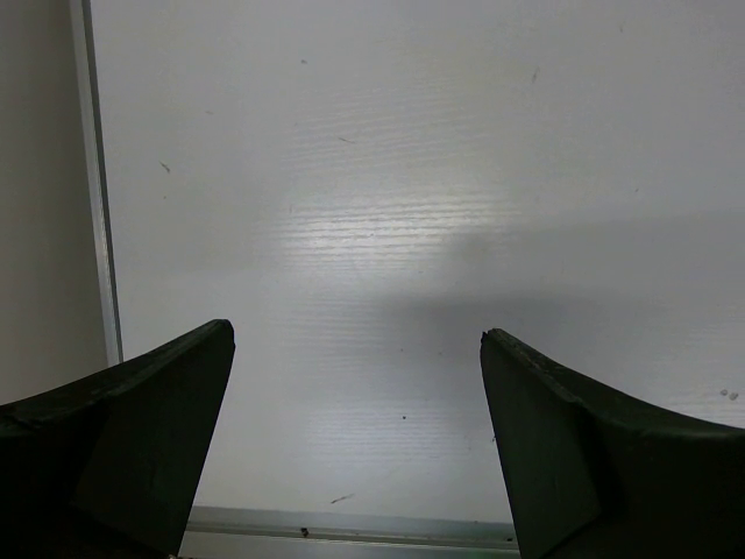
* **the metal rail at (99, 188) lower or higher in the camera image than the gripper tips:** Higher
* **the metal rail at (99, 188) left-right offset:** Left: 19 cm
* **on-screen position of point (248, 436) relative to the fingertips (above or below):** Below
